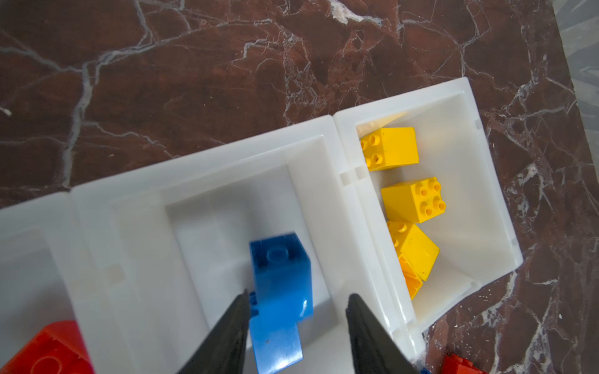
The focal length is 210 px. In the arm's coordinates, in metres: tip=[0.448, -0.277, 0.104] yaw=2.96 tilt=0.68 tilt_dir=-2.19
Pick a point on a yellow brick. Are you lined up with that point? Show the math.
Yellow brick: pixel (412, 200)
Spot straight below the gripper: (264, 264)
Offset right in the picture ≈ 0.120 m
Offset up in the picture ≈ 0.049 m
Picture right, in the arm's axes = (cos(yaw), sin(yaw)) = (cos(2.96), sin(2.96)) = (-0.984, 0.181)
Picture up, in the arm's axes = (-sin(yaw), cos(yaw)) = (-0.181, -0.984)
Move = offset right * picture right + offset up * picture up = 0.120 * (-0.984, 0.181) + 0.049 * (-0.181, -0.984) = (-0.127, -0.026) m
Goal = tip + move = (0.448, -0.277) + (-0.127, -0.026) = (0.321, -0.303) m
Length of the move = sqrt((-0.127)^2 + (-0.026)^2) = 0.130 m
Lined up (within 0.02 m)? 0.130 >= 0.02, so no
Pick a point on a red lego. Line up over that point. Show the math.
Red lego: pixel (55, 353)
Spot straight below the gripper: (264, 264)
Offset right in the picture ≈ -0.119 m
Offset up in the picture ≈ -0.033 m
Picture right, in the arm's axes = (cos(yaw), sin(yaw)) = (cos(2.96), sin(2.96)) = (-0.984, 0.181)
Picture up, in the arm's axes = (-sin(yaw), cos(yaw)) = (-0.181, -0.984)
Move = offset right * picture right + offset up * picture up = -0.119 * (-0.984, 0.181) + (-0.033) * (-0.181, -0.984) = (0.123, 0.011) m
Goal = tip + move = (0.448, -0.277) + (0.123, 0.011) = (0.571, -0.266) m
Length of the move = sqrt(0.123^2 + 0.011^2) = 0.123 m
Lined up already (within 0.02 m)? 0.123 >= 0.02, so no
